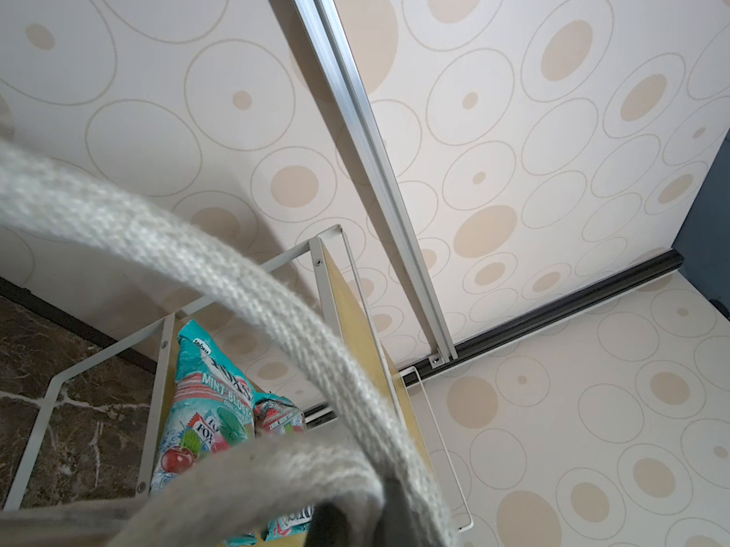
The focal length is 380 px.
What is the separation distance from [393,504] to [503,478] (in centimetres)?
75.2

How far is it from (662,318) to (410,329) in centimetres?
50.6

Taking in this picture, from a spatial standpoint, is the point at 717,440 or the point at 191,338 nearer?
the point at 191,338

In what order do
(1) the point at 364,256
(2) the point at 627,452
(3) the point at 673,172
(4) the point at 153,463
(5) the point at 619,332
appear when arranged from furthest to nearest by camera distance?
(5) the point at 619,332 → (2) the point at 627,452 → (3) the point at 673,172 → (1) the point at 364,256 → (4) the point at 153,463

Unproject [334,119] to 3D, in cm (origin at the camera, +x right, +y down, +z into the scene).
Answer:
(-3.4, -15.5, 42.0)

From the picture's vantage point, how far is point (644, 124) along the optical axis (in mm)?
541

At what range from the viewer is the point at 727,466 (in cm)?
63.5

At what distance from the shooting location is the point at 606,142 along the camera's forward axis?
0.55m

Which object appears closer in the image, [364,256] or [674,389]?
[364,256]

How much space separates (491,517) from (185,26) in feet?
2.65

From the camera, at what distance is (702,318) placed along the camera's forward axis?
761 millimetres

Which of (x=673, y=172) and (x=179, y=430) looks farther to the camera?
(x=673, y=172)

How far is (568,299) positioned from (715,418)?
299mm

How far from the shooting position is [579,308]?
82.2 cm

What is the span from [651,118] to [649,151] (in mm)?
62

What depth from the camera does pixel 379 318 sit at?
2.367 ft

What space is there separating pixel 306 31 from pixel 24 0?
210 mm

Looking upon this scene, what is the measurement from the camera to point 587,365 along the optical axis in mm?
777

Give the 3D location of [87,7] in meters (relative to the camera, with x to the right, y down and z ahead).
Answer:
(-0.217, -0.194, 0.300)

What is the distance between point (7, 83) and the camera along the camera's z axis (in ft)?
1.04

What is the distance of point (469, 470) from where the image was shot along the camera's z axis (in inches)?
29.16

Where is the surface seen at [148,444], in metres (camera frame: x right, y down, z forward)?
(-0.172, 0.127, 0.295)

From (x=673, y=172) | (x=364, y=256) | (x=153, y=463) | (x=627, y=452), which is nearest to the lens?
(x=153, y=463)
